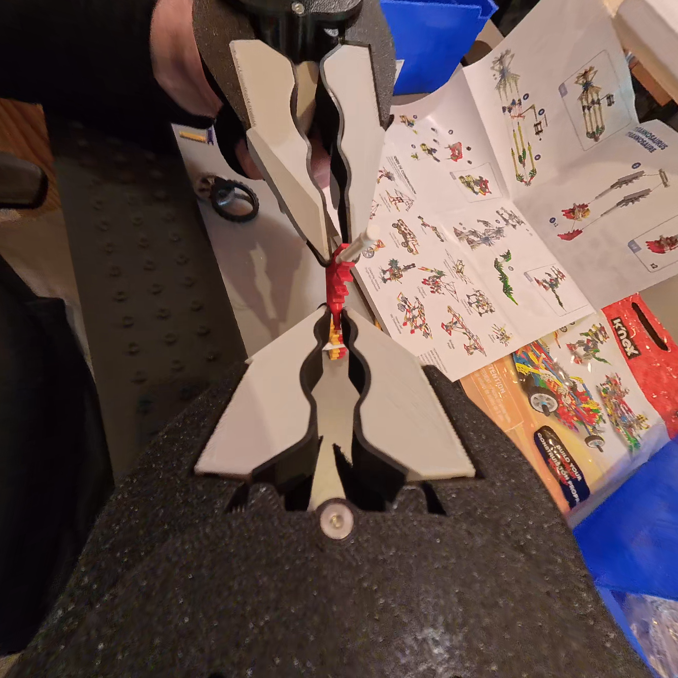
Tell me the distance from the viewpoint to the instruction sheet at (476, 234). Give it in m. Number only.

0.352

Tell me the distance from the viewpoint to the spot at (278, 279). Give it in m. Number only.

0.271

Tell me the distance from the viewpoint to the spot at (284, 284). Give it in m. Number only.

0.271

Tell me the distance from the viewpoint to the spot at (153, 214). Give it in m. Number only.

0.240

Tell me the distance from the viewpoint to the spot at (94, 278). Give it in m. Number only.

0.211

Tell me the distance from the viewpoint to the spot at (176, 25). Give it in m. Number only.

0.177

